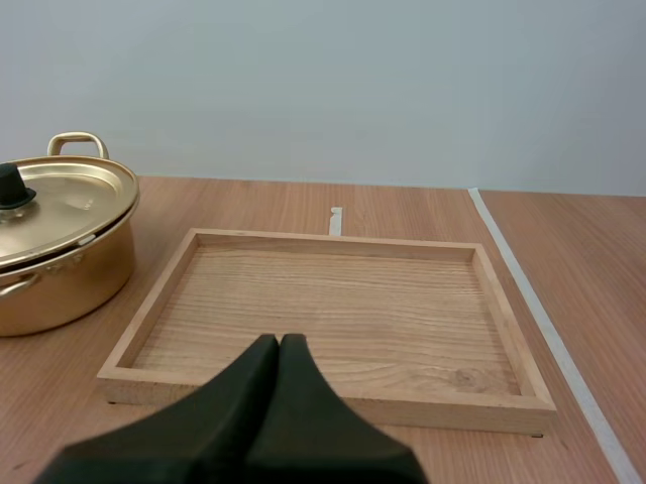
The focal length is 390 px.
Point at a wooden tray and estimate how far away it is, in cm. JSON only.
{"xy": [407, 322], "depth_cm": 28.4}
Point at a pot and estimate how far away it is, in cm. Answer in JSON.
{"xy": [68, 207], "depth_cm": 28.6}
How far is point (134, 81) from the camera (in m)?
0.42
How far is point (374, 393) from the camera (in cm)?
22.0
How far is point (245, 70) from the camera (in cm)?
40.8
